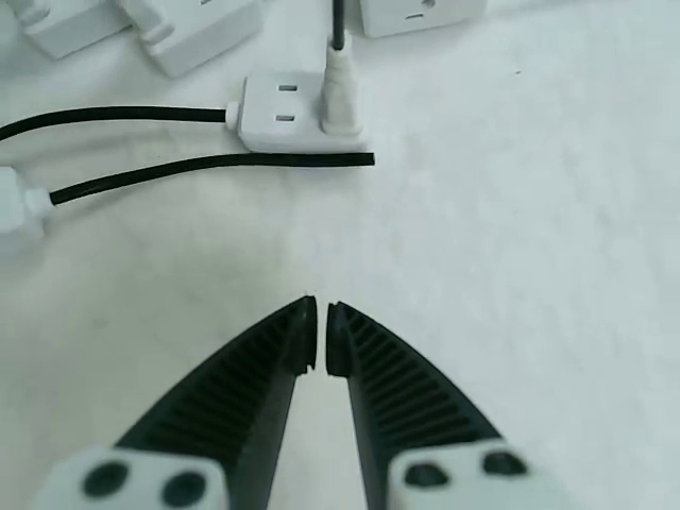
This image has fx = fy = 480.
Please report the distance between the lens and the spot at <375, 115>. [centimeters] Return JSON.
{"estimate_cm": 19.3}
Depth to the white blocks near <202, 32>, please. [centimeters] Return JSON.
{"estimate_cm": 18.7}
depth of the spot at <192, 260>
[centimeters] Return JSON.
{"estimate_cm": 19.4}
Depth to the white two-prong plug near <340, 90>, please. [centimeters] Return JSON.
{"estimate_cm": 15.0}
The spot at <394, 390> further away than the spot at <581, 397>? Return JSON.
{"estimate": false}
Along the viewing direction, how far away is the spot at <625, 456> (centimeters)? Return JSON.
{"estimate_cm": 16.3}
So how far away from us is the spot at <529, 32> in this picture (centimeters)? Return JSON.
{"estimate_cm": 19.0}
